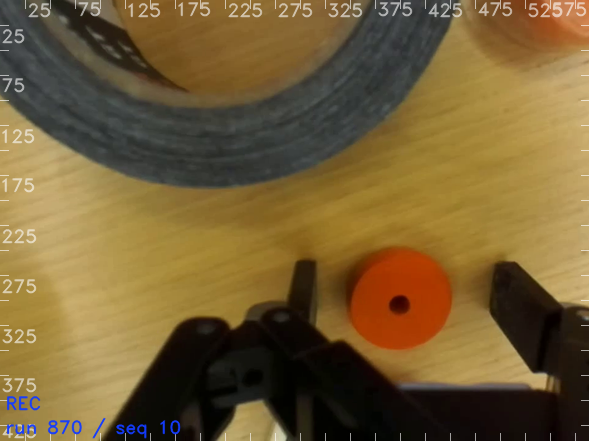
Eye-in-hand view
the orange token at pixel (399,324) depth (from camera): 15.8 cm
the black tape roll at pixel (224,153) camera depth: 10.9 cm
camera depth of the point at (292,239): 16.2 cm
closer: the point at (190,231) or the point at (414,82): The point at (414,82)
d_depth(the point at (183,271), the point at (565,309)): 4.3 cm
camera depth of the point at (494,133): 15.1 cm
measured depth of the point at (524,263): 16.0 cm
